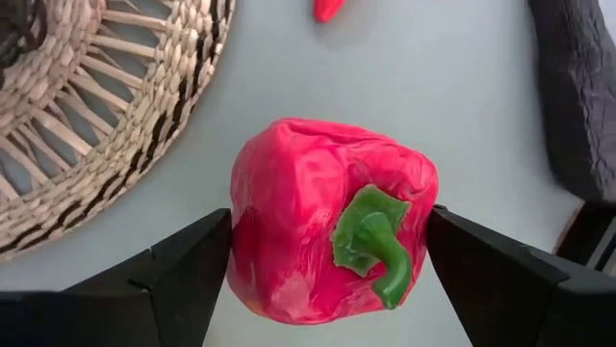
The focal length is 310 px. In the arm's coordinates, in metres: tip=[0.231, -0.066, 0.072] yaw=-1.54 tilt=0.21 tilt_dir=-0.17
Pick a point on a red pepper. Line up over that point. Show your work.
Red pepper: pixel (327, 231)
Going straight down, the gripper lands at: (336, 224)
Error right in the image: about -0.006 m
Error up in the image: about 0.005 m (measured parallel to the ground, though from here the point appears below the landing spot)
Image right, in the arm's axes = (cos(yaw), sin(yaw)) = (cos(-1.54), sin(-1.54)) = (0.031, -1.000)
Image up, in the arm's axes = (-sin(yaw), cos(yaw)) = (1.000, 0.031)
Move = error right * image right + error up * image up = -0.006 * (0.031, -1.000) + 0.005 * (1.000, 0.031) = (0.005, 0.006) m
New position = tip + move = (0.231, -0.066) + (0.005, 0.006) = (0.236, -0.060) m
Length of the move = sqrt(0.005^2 + 0.006^2) = 0.008 m
Already lined up (within 0.02 m)? 0.008 < 0.02, so yes
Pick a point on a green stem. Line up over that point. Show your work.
Green stem: pixel (375, 236)
Going straight down, the gripper lands at: (336, 224)
Error right in the image: about 0.007 m
Error up in the image: about 0.004 m
Image right, in the arm's axes = (cos(yaw), sin(yaw)) = (cos(-1.54), sin(-1.54)) = (0.031, -1.000)
Image up, in the arm's axes = (-sin(yaw), cos(yaw)) = (1.000, 0.031)
Move = error right * image right + error up * image up = 0.007 * (0.031, -1.000) + 0.004 * (1.000, 0.031) = (0.004, -0.007) m
New position = tip + move = (0.231, -0.066) + (0.004, -0.007) = (0.235, -0.073) m
Length of the move = sqrt(0.004^2 + (-0.007)^2) = 0.008 m
Already lined up (within 0.02 m)? 0.008 < 0.02, so yes
